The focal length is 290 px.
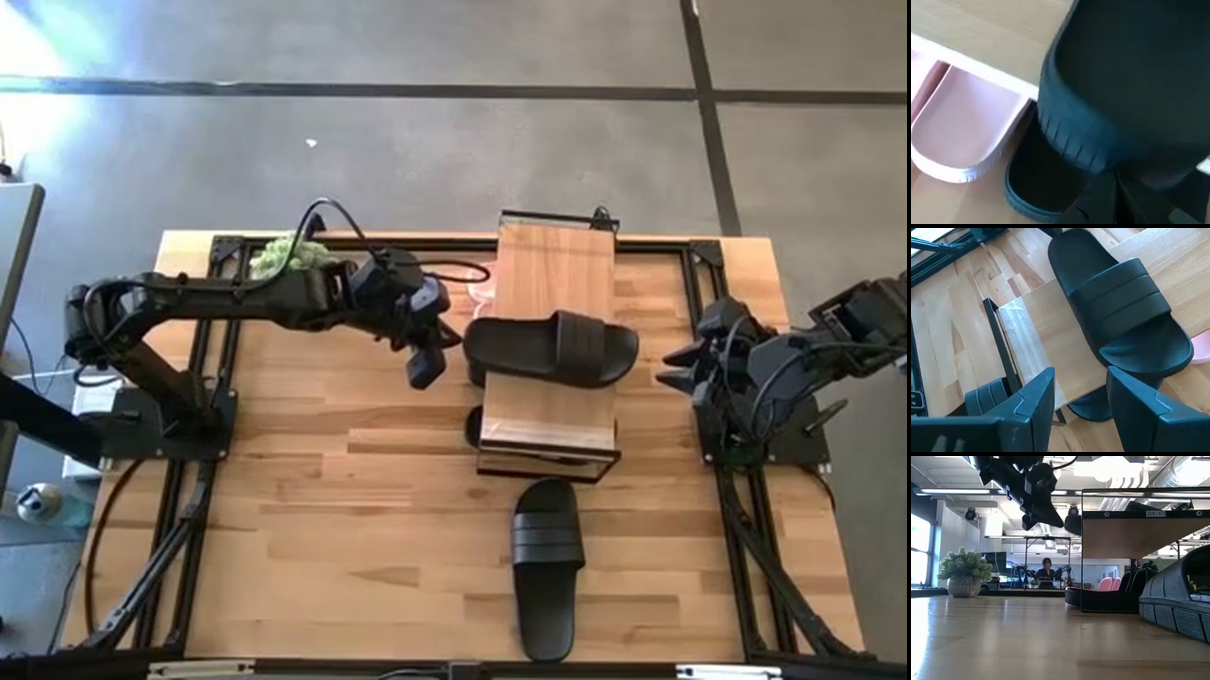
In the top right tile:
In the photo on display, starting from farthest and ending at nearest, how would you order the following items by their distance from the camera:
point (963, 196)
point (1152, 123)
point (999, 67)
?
point (963, 196) > point (999, 67) > point (1152, 123)

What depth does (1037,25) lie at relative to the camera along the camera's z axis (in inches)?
7.22

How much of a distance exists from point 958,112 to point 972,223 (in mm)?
100

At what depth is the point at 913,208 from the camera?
25.4cm

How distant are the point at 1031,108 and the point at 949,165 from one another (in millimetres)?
95

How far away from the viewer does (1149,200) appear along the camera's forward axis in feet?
0.242

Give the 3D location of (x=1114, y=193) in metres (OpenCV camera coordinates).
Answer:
(0.016, 0.023, 0.081)

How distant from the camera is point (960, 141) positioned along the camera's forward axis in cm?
26.4

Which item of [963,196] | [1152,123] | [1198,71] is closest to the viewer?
[1152,123]

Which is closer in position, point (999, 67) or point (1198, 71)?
point (1198, 71)

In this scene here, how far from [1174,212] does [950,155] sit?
0.219 metres

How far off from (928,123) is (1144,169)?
0.709ft

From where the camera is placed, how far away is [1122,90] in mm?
119

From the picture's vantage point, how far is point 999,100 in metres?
0.295

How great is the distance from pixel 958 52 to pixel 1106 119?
0.098m

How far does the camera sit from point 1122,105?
0.114m

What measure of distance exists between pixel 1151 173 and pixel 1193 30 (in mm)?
86

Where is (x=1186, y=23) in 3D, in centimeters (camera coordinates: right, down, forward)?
(6.7, -4.6, 15.1)

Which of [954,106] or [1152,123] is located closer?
[1152,123]

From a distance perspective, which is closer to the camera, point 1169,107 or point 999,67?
point 1169,107

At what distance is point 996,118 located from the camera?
0.284 metres

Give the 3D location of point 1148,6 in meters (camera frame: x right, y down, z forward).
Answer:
(0.046, -0.055, 0.153)

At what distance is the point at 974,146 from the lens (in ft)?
0.863
